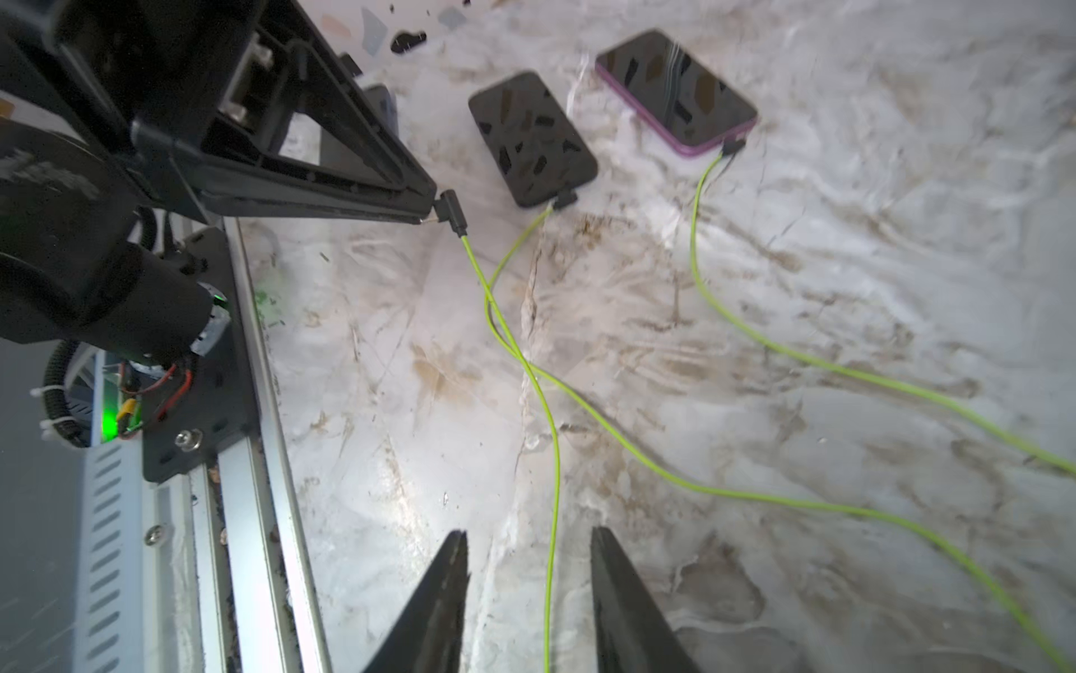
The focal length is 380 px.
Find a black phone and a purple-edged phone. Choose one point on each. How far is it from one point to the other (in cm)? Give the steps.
Black phone: pixel (543, 157), depth ≈ 30.9 cm
Purple-edged phone: pixel (692, 108), depth ≈ 30.6 cm
Gap in the image plane ≈ 12.7 cm
Depth gap = 30.9 - 30.6 = 0.3 cm
Distance = √(gap in the image plane² + depth gap²) = √(12.7² + 0.3²) = 12.7 cm
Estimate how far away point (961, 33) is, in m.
0.308
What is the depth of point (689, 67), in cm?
32.6
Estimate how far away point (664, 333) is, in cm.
23.3
